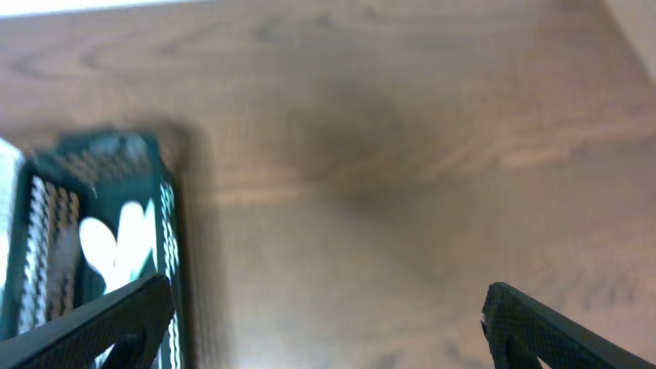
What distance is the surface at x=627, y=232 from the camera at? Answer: ~38.8 cm.
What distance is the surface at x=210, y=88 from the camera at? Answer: ~45.0 cm.
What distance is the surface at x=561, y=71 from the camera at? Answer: ~47.4 cm.
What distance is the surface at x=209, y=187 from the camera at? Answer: ~39.8 cm.
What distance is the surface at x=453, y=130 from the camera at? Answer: ~43.4 cm.
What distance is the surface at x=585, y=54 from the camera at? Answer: ~48.7 cm.
